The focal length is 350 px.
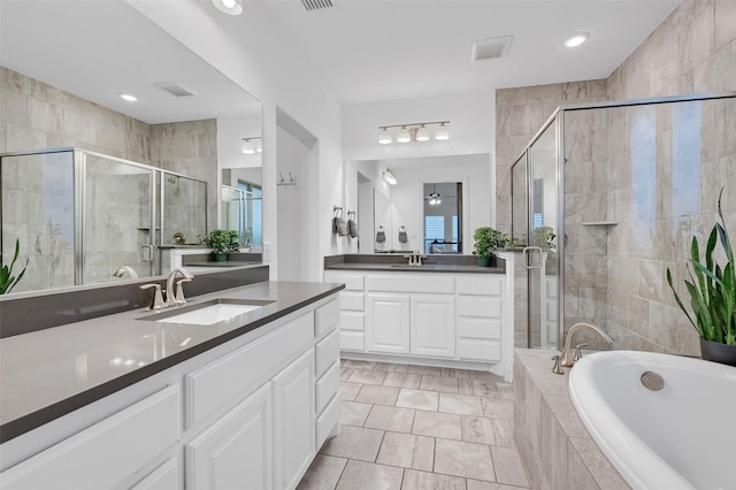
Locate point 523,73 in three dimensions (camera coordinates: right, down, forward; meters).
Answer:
(1.36, -1.50, 3.03)

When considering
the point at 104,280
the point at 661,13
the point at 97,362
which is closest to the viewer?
the point at 97,362

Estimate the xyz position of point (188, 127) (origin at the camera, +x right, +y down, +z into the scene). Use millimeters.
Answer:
(-823, -539, 1587)

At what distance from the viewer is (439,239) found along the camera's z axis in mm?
3480

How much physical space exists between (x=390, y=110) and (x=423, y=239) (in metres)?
1.38

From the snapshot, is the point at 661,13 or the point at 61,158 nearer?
the point at 61,158

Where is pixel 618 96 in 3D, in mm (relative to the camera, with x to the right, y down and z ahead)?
(2121, -1263, 2943)

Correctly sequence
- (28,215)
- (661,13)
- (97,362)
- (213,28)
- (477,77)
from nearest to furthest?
(97,362)
(28,215)
(213,28)
(661,13)
(477,77)

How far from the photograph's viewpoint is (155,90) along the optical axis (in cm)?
141

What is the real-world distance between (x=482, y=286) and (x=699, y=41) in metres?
2.01

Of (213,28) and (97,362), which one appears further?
(213,28)

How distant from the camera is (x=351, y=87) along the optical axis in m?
3.30

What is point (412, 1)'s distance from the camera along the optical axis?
2.15 m

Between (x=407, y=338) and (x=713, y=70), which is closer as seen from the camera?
(x=713, y=70)

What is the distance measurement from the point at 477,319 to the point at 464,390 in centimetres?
59

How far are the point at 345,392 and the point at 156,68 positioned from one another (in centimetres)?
224

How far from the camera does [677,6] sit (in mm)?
2193

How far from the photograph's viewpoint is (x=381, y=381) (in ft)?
9.04

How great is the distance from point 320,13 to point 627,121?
2.40m

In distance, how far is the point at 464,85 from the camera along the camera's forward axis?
327 cm

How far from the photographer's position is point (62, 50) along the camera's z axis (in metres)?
1.07

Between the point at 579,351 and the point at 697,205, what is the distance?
1.33m

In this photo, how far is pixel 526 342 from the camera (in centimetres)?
283
